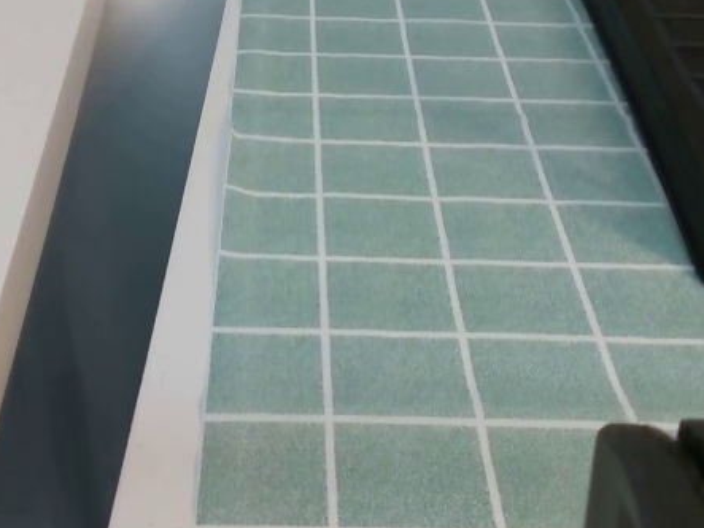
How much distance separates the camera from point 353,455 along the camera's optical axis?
0.301 metres

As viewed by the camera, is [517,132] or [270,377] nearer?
[270,377]

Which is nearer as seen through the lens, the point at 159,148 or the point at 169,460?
the point at 169,460

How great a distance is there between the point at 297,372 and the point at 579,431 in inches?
3.65

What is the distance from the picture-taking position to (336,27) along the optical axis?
1.731 feet

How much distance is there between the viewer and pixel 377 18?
0.539 m

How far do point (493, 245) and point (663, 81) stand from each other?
13.3 cm

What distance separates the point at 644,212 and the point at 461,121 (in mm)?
96

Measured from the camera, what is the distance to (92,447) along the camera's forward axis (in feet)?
2.867

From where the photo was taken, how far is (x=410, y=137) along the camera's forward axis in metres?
0.447

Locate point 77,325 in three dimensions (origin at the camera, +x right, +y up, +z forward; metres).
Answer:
(-0.225, -0.050, 0.782)

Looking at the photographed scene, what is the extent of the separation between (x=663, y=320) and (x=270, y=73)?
22.8cm

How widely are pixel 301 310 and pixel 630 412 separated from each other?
11.6cm

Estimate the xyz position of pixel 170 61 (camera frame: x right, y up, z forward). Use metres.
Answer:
(-0.122, 0.137, 0.645)

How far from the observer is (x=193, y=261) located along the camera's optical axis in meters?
0.364

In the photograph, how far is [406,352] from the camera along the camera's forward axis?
33.7cm

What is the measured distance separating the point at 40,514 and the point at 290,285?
0.674m

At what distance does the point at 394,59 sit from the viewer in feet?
1.655

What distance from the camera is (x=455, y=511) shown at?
0.288 metres

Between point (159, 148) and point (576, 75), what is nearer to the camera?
point (576, 75)

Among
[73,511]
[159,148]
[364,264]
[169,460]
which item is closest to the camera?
[169,460]

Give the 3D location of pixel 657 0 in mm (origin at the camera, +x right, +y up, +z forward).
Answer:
(165, 143, 535)

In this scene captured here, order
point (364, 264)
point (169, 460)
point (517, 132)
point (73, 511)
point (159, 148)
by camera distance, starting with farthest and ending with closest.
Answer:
point (73, 511), point (159, 148), point (517, 132), point (364, 264), point (169, 460)
